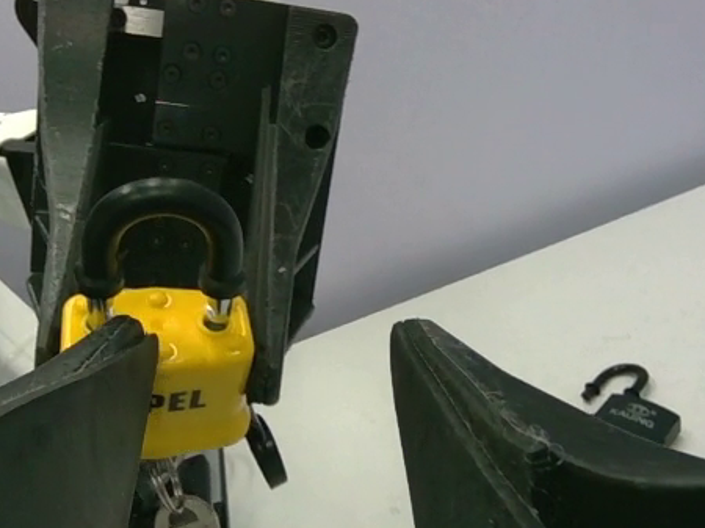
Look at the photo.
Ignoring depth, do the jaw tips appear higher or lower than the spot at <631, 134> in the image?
Lower.
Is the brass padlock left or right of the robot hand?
Left.
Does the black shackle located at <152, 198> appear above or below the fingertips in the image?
Above.
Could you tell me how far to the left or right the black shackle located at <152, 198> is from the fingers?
Left by 23 millimetres.
